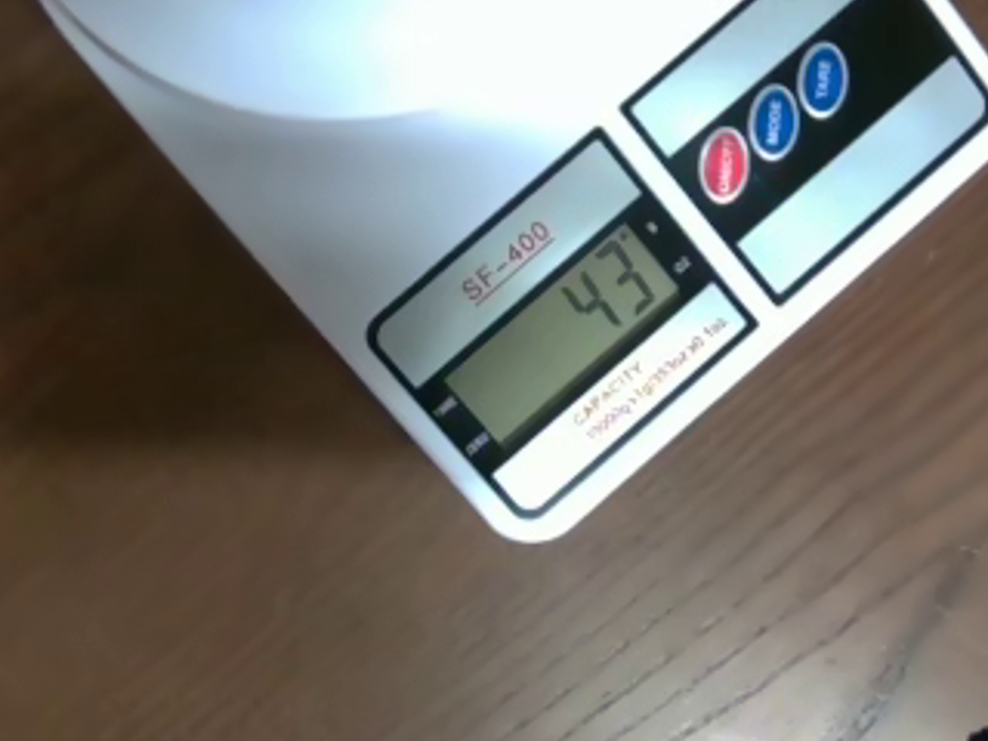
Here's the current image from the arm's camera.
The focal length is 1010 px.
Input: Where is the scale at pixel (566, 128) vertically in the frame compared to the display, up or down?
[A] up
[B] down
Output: [A] up
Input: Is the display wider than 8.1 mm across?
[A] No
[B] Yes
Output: [B] Yes
